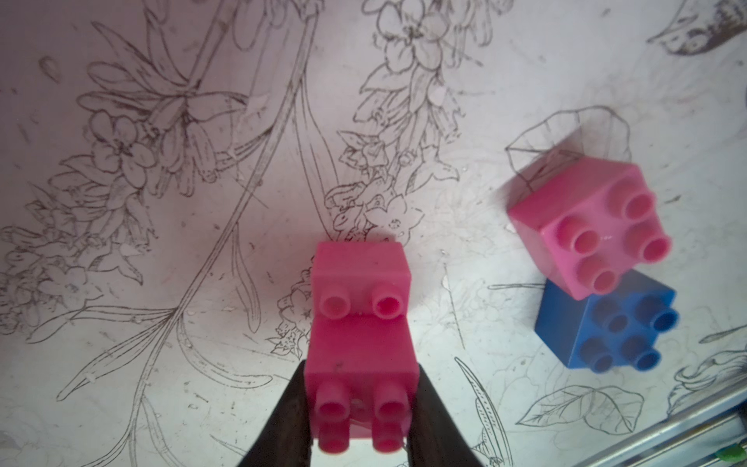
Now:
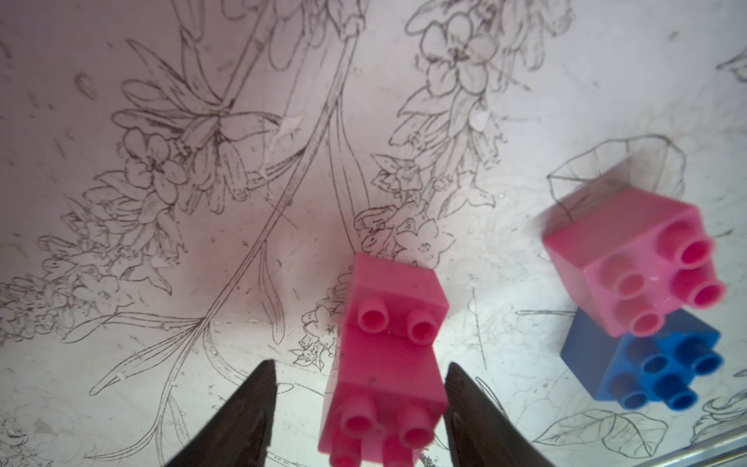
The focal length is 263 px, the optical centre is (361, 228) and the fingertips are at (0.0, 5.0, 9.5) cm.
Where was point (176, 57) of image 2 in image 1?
[142, 38]
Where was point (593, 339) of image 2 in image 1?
[561, 307]
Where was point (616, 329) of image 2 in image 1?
[578, 290]
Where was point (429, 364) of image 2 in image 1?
[402, 339]
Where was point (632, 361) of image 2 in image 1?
[597, 323]
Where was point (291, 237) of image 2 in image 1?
[263, 219]
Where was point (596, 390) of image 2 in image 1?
[569, 359]
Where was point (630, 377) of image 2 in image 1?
[597, 339]
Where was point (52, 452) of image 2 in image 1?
out of view
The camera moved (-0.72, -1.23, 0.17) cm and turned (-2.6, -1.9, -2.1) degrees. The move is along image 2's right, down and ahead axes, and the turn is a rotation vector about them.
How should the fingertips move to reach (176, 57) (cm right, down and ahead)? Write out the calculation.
Same point in image 1: (142, 38)
Lens distortion: small
Corrected for the turn = (142, 38) rotated by (2.6, 1.9, 2.1) degrees = (156, 17)
Shift in y = 17 - 57 = -40 px
Pixels from centre = 17 - 228 = -211 px
Depth = (focal length × move down - pixels from centre × move ahead) / shift = (263 × (-1.23) - (-211) × 0.17) / (-40) = (-323.49 - (-35.87)) / (-40) = -287.62 / (-40) = 7.2 cm
Right of the camera ≈ -5.0 cm
Down from the camera ≈ -4.4 cm
Offset = (right, down, depth) - fingertips = (-5.0, -4.4, 7.2) - (0.0, 5.0, 9.5) = (-5.0, -9.4, -2.3) cm
Between the fingers? no
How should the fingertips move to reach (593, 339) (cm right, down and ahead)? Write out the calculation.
Same point in image 1: (561, 307)
Lens distortion: small
Corrected for the turn = (561, 307) rotated by (2.6, 1.9, 2.1) degrees = (569, 304)
Shift in y = 304 - 339 = -35 px
Pixels from centre = 304 - 228 = 76 px
Depth = (focal length × move down - pixels from centre × move ahead) / shift = (263 × (-1.23) - 76 × 0.17) / (-35) = (-323.49 - 12.92) / (-35) = -336.41 / (-35) = 9.6 cm
Right of the camera ≈ 8.5 cm
Down from the camera ≈ 3.8 cm
Offset = (right, down, depth) - fingertips = (8.5, 3.8, 9.6) - (0.0, 5.0, 9.5) = (8.5, -1.2, 0.1) cm
Between the fingers? no
